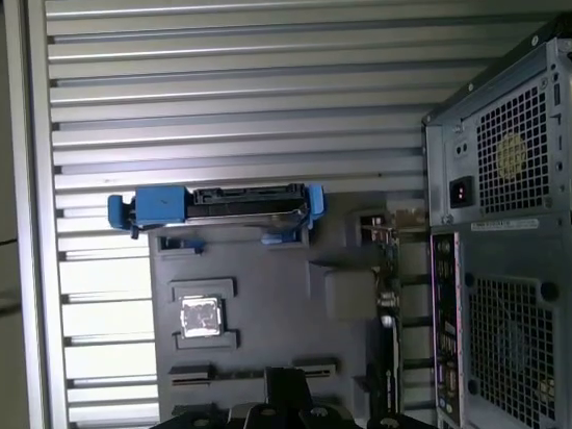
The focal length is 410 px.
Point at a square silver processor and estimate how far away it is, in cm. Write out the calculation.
Location: (200, 311)
Opposite edges: (180, 317), (221, 317)
Size in the image = 221 − 180 = 41 px
Real size ≈ 3.5 cm
Distance from the camera = focal length × real size / size in the image = 410 × 3.5 / 41 = 35.0 cm
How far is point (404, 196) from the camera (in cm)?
37.8
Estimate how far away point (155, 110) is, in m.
0.375
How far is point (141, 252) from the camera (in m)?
0.374
